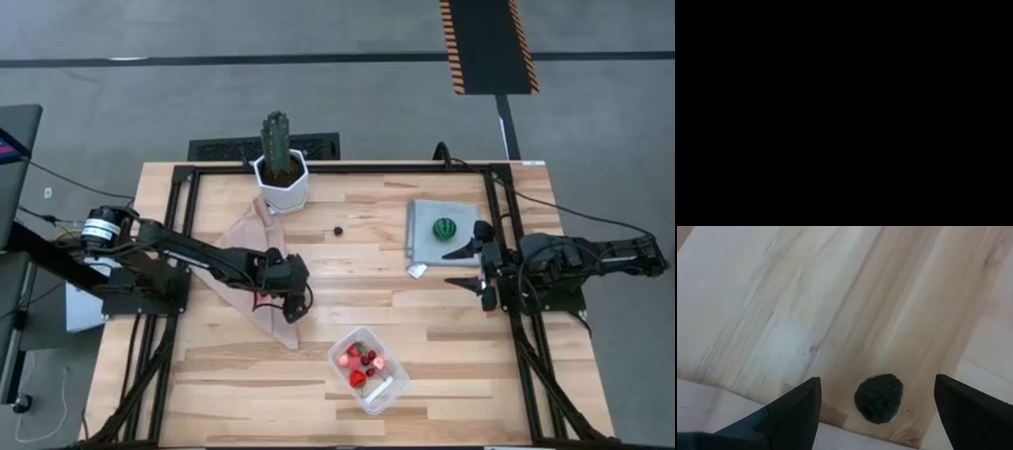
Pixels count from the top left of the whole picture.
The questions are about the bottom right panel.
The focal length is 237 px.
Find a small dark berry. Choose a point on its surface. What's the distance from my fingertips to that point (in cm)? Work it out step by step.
Where the fingertips would meet: at (877, 386), depth ≈ 11.0 cm
Small dark berry: at (880, 398), depth ≈ 11.8 cm
Ahead = object depth - fingertip depth = 11.8 - 11.0 = 0.8 cm
Right of the fingertips ≈ 0.2 cm
Down from the fingertips ≈ 0.8 cm
Distance = sqrt(ahead^2 + right^2 + down^2) = sqrt(0.8^2 + 0.2^2 + 0.8^2) = 1.1 cm
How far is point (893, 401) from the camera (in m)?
0.119
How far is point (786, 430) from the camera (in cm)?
6.7
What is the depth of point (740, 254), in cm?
13.8
